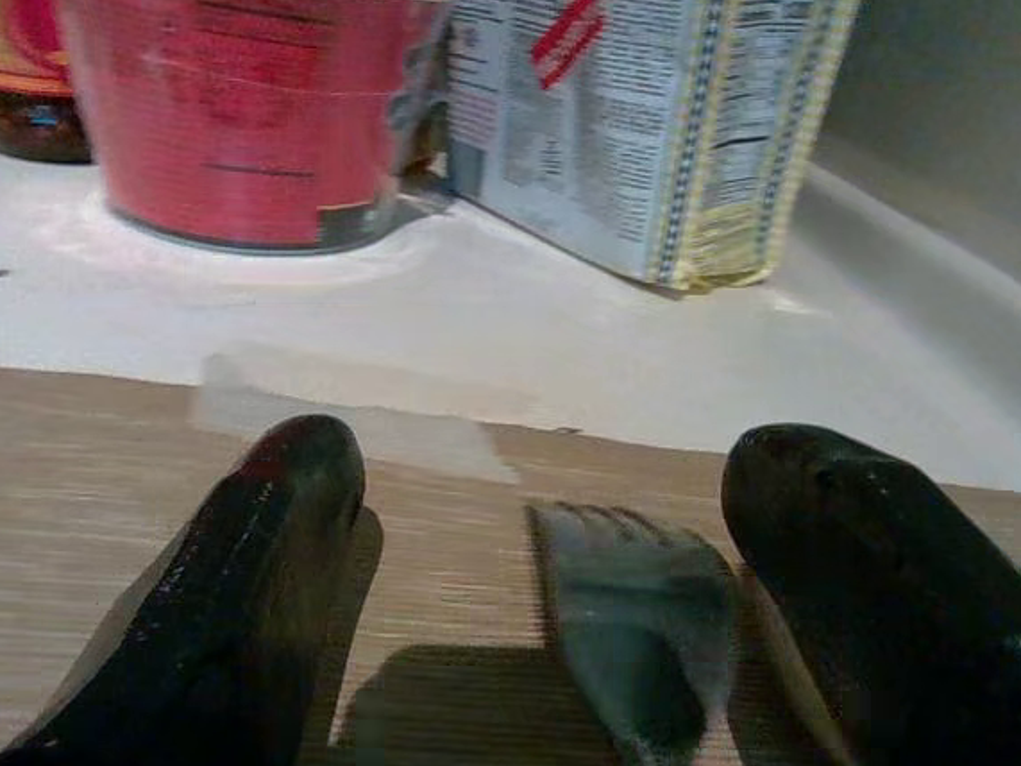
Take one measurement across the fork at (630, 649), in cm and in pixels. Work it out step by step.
True size ≈ 2.7 cm
Opposite edges: (561, 661), (731, 634)
Size in the image = sqrt((731 - 561)^2 + (661 - 634)^2) = 172 px
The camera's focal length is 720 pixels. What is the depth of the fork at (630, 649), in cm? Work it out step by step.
Depth = focal length * true size / size in the image = 720 * 2.7 / 172 = 11.3 cm
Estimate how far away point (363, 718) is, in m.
0.10
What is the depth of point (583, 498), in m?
0.15
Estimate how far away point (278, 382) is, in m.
0.17
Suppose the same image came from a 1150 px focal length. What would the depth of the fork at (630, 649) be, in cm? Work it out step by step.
Depth = focal length * true size / size in the image = 1150 * 2.7 / 172 = 18.1 cm
